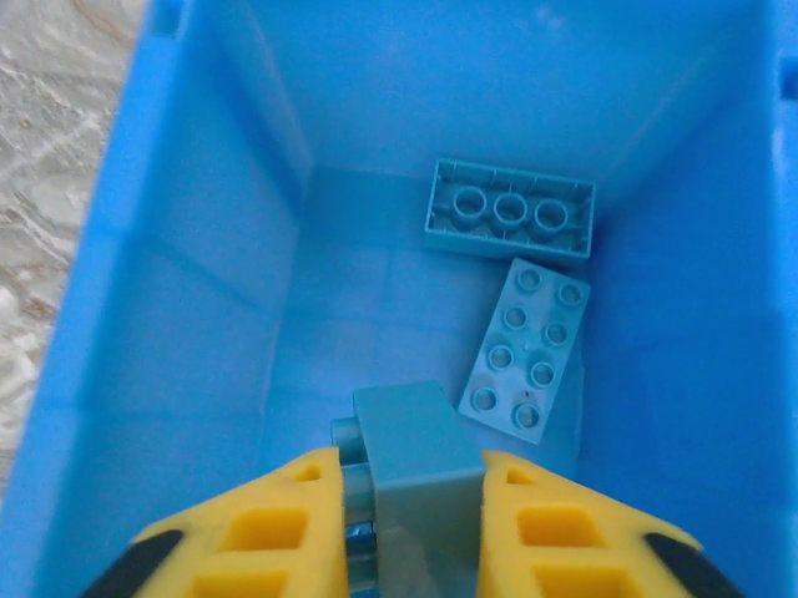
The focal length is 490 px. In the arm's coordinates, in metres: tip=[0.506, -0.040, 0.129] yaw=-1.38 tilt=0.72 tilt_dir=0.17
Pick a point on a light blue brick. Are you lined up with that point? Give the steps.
Light blue brick: at (418, 461)
Going straight down, the gripper lands at: (412, 483)
Offset right in the image ~ 0.001 m
Offset up in the image ~ 0.005 m
Image right, in the arm's axes = (cos(yaw), sin(yaw)) = (cos(-1.38), sin(-1.38)) = (0.190, -0.982)
Image up, in the arm's axes = (-sin(yaw), cos(yaw)) = (0.982, 0.190)
Move = offset right * image right + offset up * image up = 0.001 * (0.190, -0.982) + 0.005 * (0.982, 0.190) = (0.005, 0.000) m
Goal = tip + move = (0.506, -0.040) + (0.005, 0.000) = (0.511, -0.040) m
Distance to move = sqrt(0.005**2 + 0.000**2) = 0.005 m
Lined up (within 0.02 m)? 0.005 < 0.02, so yes
